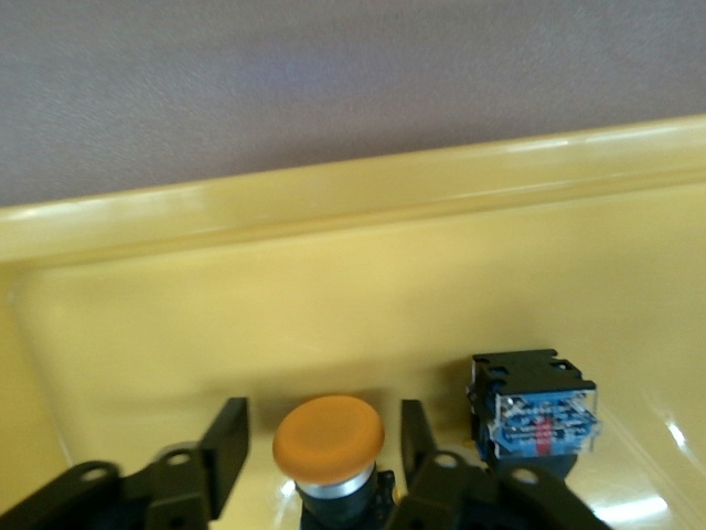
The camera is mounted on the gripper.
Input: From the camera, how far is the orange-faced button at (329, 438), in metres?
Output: ~0.143m.
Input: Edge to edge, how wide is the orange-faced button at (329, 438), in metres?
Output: ~0.037m.
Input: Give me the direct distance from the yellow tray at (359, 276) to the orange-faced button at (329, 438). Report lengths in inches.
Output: ~2.2in.
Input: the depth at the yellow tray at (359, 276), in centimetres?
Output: ~15.1cm.
